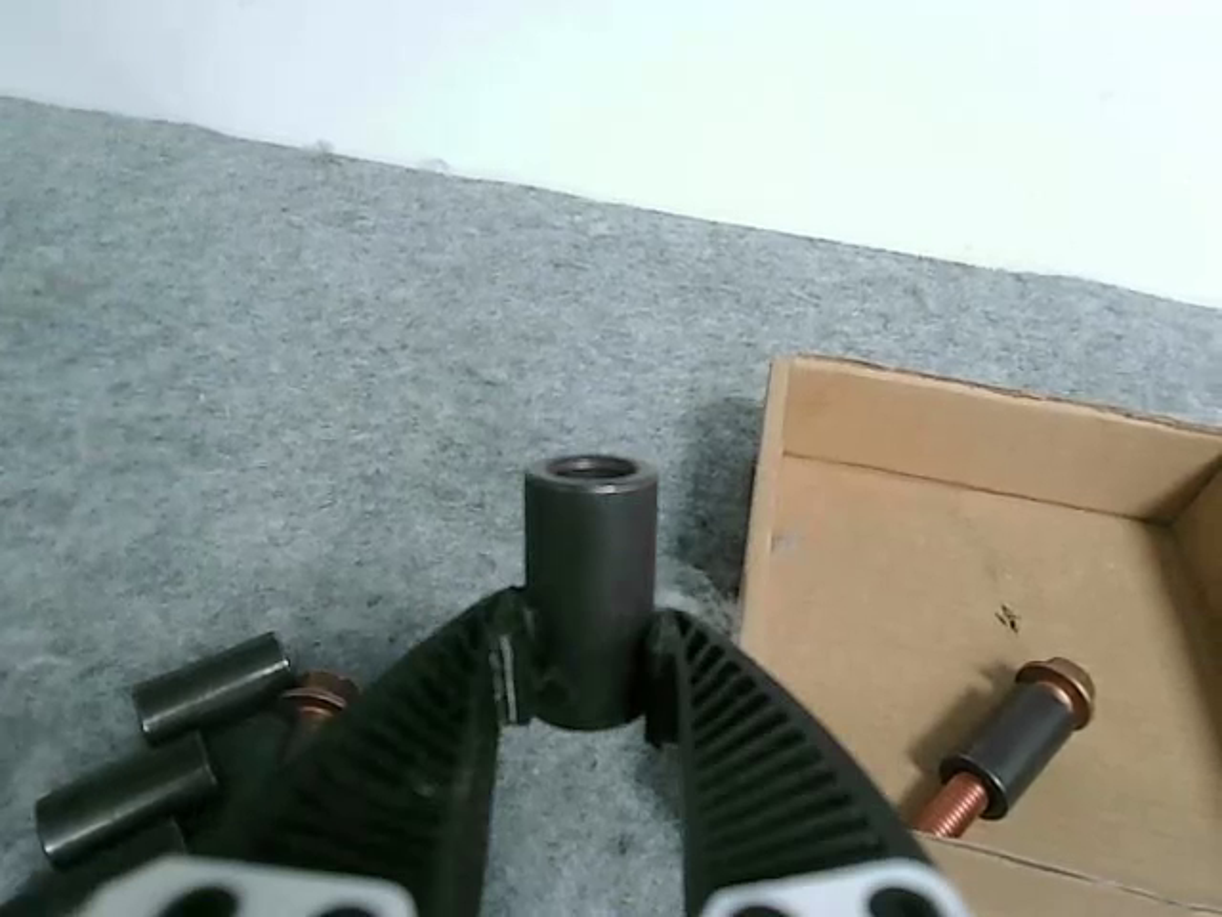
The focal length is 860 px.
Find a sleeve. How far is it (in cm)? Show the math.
Position in the image: (589, 554)
Edge pixels: (583, 730), (592, 456)
Size in pixels = √((592 - 583)² + (730 - 456)²) = 274 px
Actual size ≈ 4.0 cm
Distance = focal length × actual size / size in pixels = 860 × 4.0 / 274 = 12.6 cm
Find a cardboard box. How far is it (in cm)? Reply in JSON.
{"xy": [957, 409], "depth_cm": 28.7}
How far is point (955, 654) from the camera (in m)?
0.251
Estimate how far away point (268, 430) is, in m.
0.298
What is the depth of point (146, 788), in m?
0.189
